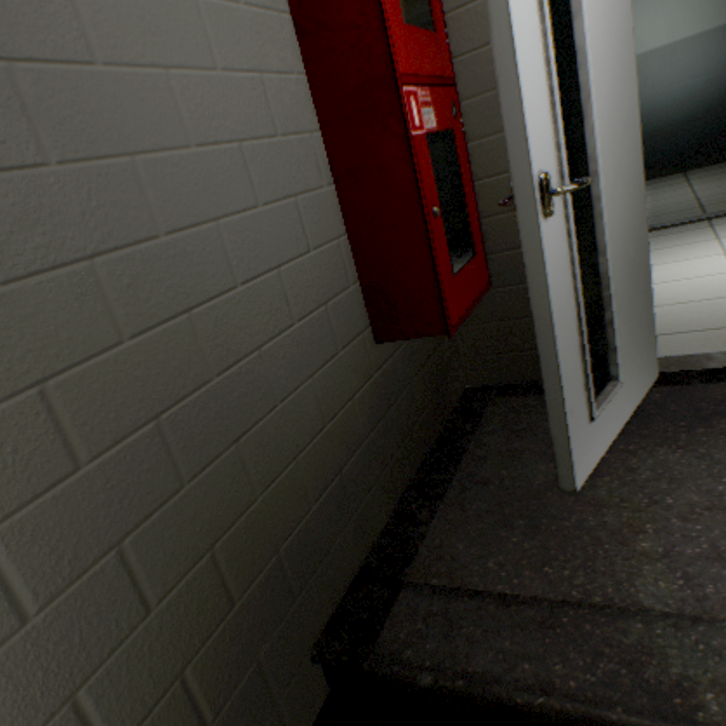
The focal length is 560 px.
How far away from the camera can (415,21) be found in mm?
1933

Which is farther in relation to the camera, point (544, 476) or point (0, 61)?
point (544, 476)

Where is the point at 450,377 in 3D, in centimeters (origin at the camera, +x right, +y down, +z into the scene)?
(42, 9, 284)

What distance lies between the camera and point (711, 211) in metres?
5.57

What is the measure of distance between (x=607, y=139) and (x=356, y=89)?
89 centimetres

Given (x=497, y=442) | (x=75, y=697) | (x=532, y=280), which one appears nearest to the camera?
(x=75, y=697)

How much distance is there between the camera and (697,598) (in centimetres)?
142

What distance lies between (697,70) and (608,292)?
300 inches

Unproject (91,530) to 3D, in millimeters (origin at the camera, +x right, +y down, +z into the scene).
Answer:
(-493, 304, 937)

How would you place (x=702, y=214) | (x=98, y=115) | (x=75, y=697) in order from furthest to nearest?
(x=702, y=214) > (x=98, y=115) > (x=75, y=697)

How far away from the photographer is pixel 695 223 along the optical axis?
17.3 feet

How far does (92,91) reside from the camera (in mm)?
1063

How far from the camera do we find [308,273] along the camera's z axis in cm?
171

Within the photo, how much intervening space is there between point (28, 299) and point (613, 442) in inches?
80.0

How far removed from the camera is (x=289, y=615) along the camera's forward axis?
56.6 inches

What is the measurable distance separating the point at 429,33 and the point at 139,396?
1672 millimetres

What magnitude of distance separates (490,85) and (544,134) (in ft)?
3.17

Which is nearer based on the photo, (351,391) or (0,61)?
(0,61)

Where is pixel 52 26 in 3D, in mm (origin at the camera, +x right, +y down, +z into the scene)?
(-564, -603, 1001)

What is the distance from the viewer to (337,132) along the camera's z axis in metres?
1.85

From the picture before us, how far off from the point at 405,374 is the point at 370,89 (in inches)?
41.2

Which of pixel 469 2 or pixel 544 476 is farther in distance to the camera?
pixel 469 2

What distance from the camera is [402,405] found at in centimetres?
226
